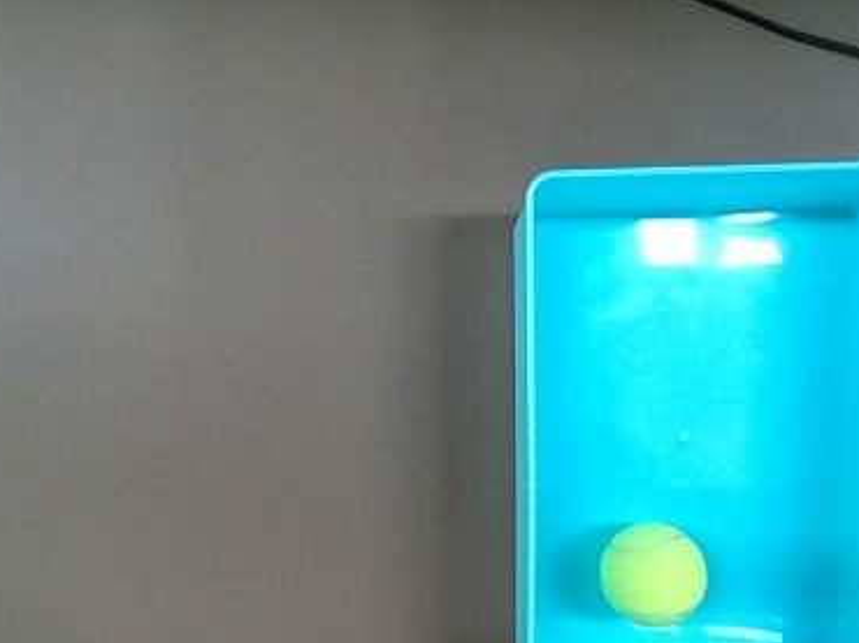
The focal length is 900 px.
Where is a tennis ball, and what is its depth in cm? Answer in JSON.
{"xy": [653, 569], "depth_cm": 55.6}
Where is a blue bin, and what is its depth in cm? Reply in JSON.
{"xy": [741, 335], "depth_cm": 58.7}
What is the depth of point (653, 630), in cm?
61.3
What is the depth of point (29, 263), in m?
0.59
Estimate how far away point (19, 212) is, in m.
0.59
